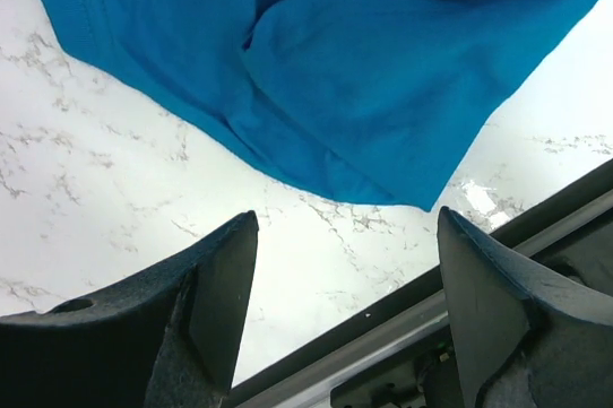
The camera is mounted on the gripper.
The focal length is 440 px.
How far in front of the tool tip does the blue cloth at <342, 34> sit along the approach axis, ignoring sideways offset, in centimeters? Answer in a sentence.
The forward offset of the blue cloth at <342, 34> from the gripper's fingertips along the tool axis is 6.7 centimeters.
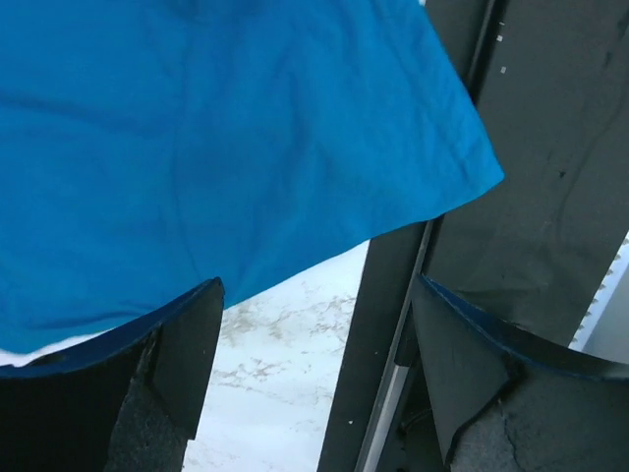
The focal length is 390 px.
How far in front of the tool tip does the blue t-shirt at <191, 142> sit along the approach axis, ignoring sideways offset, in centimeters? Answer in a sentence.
The forward offset of the blue t-shirt at <191, 142> from the gripper's fingertips along the tool axis is 9.2 centimeters.
